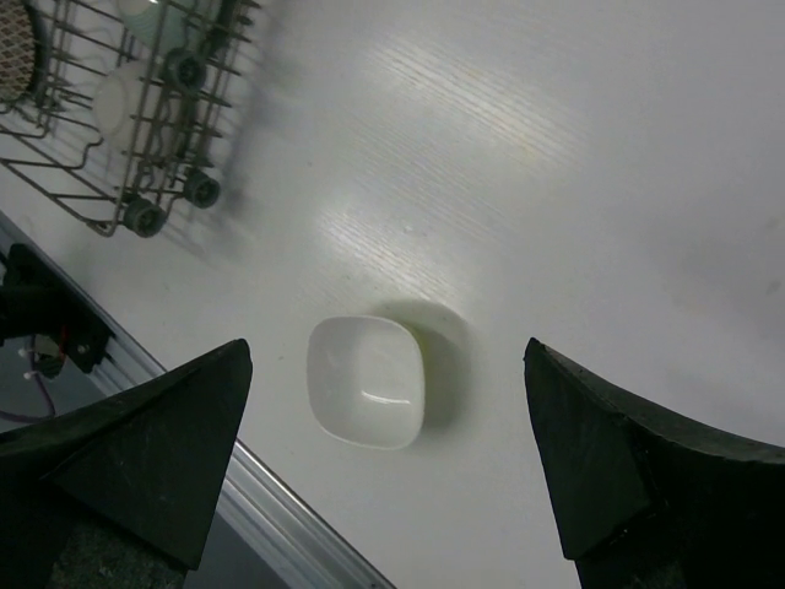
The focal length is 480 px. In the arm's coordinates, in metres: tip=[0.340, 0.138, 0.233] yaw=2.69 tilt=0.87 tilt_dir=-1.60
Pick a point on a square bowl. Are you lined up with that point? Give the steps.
Square bowl: at (366, 373)
Going straight down, the gripper lands at: (532, 290)
Error right in the picture ≈ -0.137 m
Error up in the picture ≈ -0.077 m
Picture right, in the arm's axes = (cos(yaw), sin(yaw)) = (cos(2.69), sin(2.69)) = (-0.900, 0.436)
Picture up, in the arm's axes = (-sin(yaw), cos(yaw)) = (-0.436, -0.900)
Move = error right × picture right + error up × picture up = -0.137 × (-0.900, 0.436) + (-0.077) × (-0.436, -0.900) = (0.157, 0.010) m
Goal = tip + move = (0.340, 0.138) + (0.157, 0.010) = (0.497, 0.148) m
Length of the move = √(0.157² + 0.010²) = 0.157 m
Lined up (within 0.02 m)? 0.157 ≥ 0.02, so no
